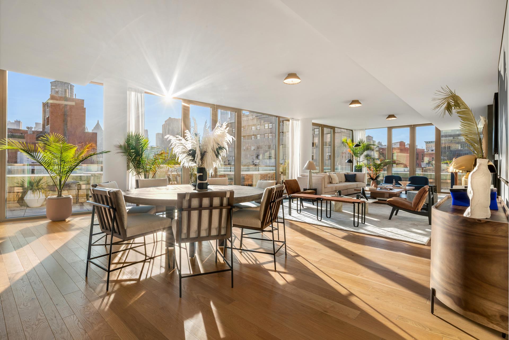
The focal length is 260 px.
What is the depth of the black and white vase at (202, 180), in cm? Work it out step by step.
Edges: (202, 166), (201, 191)
Real span ≈ 28.9 cm
Span in the image = √((202 − 201)² + (191 − 166)²) = 25 px
Distance from the camera = focal length × real span / span in the image = 260 × 28.9 / 25 = 300.6 cm
